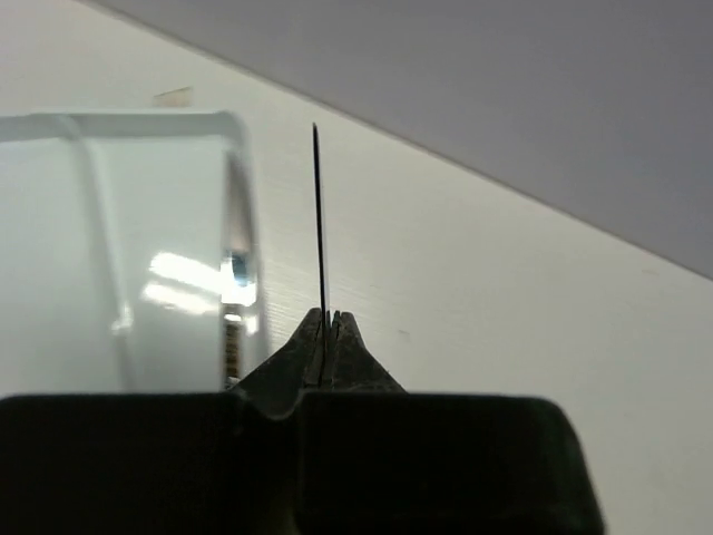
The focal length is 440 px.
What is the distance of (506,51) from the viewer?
0.269 m

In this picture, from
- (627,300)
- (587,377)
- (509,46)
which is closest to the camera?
(509,46)

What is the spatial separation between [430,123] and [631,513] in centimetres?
42.1

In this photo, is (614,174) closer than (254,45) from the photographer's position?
No

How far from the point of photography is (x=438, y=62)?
295 mm

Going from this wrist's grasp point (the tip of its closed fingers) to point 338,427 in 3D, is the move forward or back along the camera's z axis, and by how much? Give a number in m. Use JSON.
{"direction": "back", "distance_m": 0.117}

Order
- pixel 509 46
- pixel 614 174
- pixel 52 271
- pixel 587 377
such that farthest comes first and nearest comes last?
pixel 587 377 > pixel 614 174 > pixel 52 271 > pixel 509 46

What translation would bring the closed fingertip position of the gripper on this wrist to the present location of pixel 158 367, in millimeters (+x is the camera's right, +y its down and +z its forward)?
(-130, 51, 161)

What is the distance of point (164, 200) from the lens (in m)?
0.327

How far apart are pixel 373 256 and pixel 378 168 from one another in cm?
7.9

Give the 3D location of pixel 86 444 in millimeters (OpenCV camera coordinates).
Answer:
(-19, 13, 32)

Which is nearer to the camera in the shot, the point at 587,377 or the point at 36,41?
the point at 36,41

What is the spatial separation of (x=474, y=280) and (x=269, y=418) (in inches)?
15.03

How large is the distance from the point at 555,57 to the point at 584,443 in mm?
349

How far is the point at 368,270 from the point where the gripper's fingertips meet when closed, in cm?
22.6

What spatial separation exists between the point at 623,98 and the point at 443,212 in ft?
0.535

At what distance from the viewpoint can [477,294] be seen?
40.2cm

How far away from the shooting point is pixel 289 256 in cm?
35.5

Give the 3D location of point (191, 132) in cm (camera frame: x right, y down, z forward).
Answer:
(-12.1, -10.8, 33.6)

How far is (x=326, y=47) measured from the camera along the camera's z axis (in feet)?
1.021

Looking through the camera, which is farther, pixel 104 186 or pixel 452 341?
pixel 452 341

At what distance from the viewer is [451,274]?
0.397 metres

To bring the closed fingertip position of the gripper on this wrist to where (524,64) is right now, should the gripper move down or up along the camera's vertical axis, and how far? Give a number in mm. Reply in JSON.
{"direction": "up", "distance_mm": 148}

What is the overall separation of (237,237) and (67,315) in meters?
0.128

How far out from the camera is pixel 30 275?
295 millimetres

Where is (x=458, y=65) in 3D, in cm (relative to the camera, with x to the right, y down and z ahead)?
(7.4, -13.9, 29.2)

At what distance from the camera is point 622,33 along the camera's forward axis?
0.235 m
